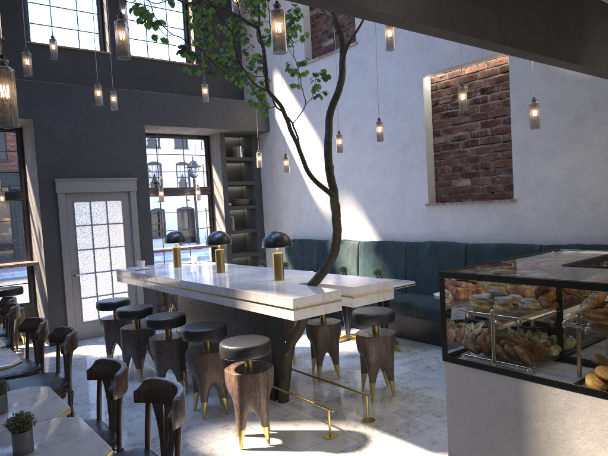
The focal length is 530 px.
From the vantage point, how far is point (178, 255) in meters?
6.02

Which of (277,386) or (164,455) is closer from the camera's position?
(164,455)

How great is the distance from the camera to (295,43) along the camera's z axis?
845 centimetres

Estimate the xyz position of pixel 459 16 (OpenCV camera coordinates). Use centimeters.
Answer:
(80, -111, 271)

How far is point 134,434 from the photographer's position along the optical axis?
13.2 feet

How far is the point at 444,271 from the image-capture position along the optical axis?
2599 millimetres

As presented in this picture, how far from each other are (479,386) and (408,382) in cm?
243

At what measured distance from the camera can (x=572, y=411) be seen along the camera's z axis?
215 centimetres

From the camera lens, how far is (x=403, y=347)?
6.01 meters

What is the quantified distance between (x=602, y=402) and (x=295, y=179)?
694 cm

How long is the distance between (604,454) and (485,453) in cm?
56

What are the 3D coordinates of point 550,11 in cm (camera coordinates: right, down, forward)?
(154, -138, 329)

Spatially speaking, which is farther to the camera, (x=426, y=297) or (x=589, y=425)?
(x=426, y=297)

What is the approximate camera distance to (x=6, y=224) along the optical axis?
7.35 m

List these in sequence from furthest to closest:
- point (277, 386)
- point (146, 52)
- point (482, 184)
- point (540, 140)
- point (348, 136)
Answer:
point (146, 52) > point (348, 136) > point (482, 184) > point (540, 140) > point (277, 386)

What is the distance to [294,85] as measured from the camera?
4.27 meters

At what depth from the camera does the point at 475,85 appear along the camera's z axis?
6.12 m

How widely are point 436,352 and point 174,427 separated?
403 centimetres

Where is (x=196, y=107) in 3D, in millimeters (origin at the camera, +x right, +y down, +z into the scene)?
(-1700, -1975, 8304)

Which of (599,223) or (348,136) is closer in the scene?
(599,223)

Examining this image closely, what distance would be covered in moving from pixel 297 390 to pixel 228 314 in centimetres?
97

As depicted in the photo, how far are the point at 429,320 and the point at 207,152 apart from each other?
17.0ft

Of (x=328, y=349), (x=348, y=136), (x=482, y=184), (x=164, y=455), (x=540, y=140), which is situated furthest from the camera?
(x=348, y=136)
